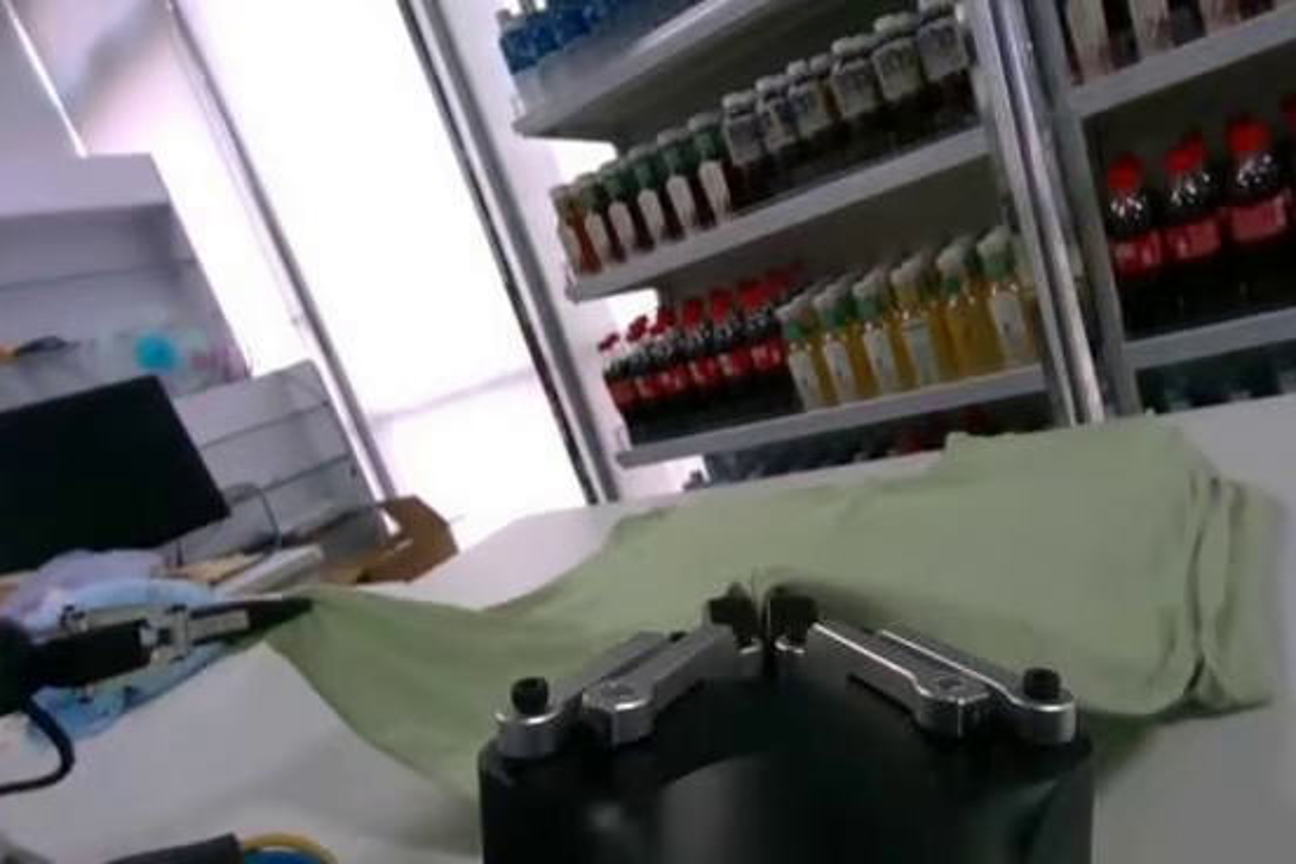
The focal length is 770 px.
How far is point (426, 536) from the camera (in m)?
2.895
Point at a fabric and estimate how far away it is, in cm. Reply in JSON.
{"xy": [1069, 550], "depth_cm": 46.5}
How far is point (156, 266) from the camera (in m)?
2.987
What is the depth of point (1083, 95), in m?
1.023
